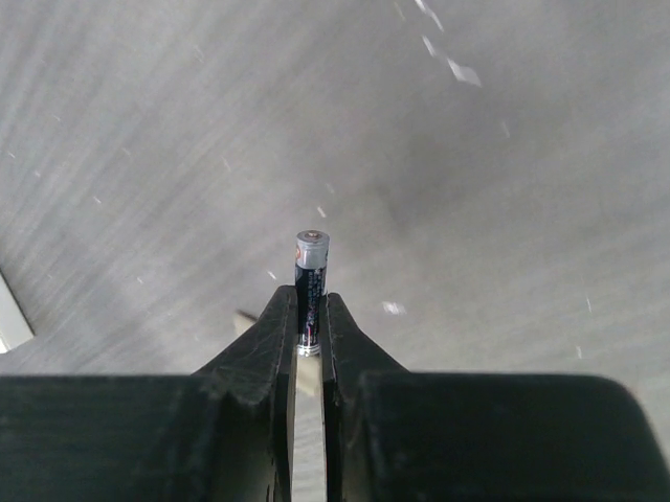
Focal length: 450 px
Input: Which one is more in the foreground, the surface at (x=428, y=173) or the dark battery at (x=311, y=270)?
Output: dark battery at (x=311, y=270)
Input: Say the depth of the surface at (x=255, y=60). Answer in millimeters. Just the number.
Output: 180
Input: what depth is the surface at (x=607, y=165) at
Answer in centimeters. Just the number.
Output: 14.1
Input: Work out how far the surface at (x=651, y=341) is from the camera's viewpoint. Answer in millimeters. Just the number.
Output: 153
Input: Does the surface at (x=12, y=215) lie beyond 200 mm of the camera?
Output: yes
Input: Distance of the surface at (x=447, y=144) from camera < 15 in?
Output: yes
